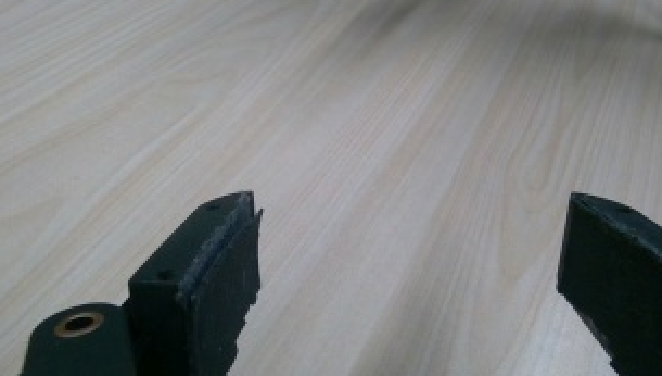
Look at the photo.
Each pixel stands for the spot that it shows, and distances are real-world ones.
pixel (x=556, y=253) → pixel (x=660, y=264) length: 12.4 cm
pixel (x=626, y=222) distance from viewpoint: 8.0 cm
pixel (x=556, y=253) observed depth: 18.5 cm
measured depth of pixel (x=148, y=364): 7.1 cm
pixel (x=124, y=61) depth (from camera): 25.2 cm
